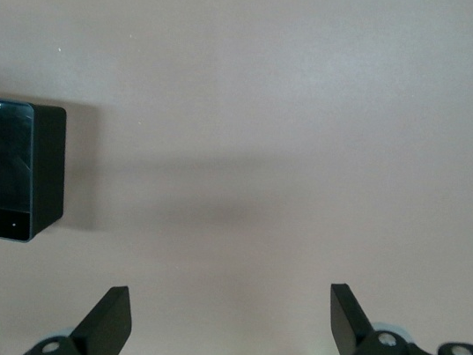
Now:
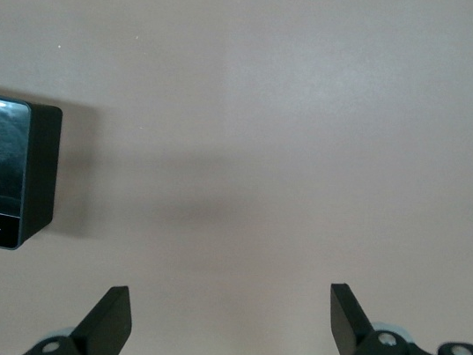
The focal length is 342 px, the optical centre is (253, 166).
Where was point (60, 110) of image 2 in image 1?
[63, 110]
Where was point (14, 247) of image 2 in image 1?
[26, 240]
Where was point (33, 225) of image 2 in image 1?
[44, 220]
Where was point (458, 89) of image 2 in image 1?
[452, 66]
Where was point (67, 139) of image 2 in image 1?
[72, 138]
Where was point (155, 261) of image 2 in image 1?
[161, 251]
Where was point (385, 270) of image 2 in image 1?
[387, 253]
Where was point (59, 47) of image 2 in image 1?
[59, 50]
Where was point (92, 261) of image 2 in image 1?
[101, 253]
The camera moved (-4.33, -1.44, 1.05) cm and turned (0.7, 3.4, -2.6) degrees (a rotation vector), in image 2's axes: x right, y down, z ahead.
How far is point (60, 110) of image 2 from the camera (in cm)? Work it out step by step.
Same point in image 1: (63, 110)
Lens distortion: small
Without the rotation = (63, 110) rotated by (-0.7, -3.4, 2.6) degrees = (39, 103)
Parallax in x = 39 - 60 = -21 px
Pixels from centre = 39 - 253 = -214 px
Depth = (focal length · move right - pixels from centre · move ahead) / parallax = (342 · (-4.33) - (-214) · 1.05) / (-21) = (-1480.86 - (-224.7)) / (-21) = -1256.16 / (-21) = 59.8 cm
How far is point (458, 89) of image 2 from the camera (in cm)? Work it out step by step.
Same point in image 1: (452, 66)
Lens distortion: small
Without the rotation = (452, 66) rotated by (-0.7, -3.4, 2.6) degrees = (429, 82)
Parallax in x = 429 - 458 = -29 px
Pixels from centre = 429 - 253 = 176 px
Depth = (focal length · move right - pixels from centre · move ahead) / parallax = (342 · (-4.33) - 176 · 1.05) / (-29) = (-1480.86 - 184.8) / (-29) = -1665.66 / (-29) = 57.4 cm
